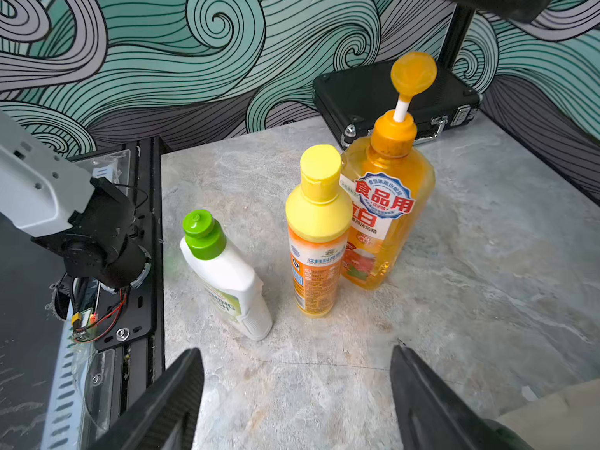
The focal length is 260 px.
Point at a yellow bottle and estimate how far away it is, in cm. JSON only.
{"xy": [319, 204], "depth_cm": 18.5}
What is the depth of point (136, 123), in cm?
55.2
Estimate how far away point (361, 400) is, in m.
0.30
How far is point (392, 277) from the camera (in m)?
0.38
